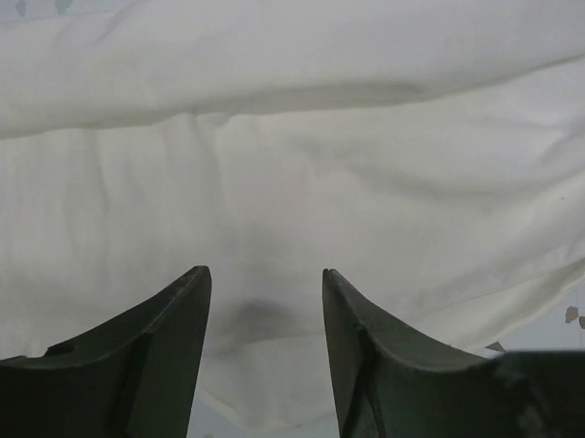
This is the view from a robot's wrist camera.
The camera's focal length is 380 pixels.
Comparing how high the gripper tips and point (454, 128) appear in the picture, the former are lower.
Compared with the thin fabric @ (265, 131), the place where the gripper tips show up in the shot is lower.
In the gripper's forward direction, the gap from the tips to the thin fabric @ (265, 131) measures 0.089 m.
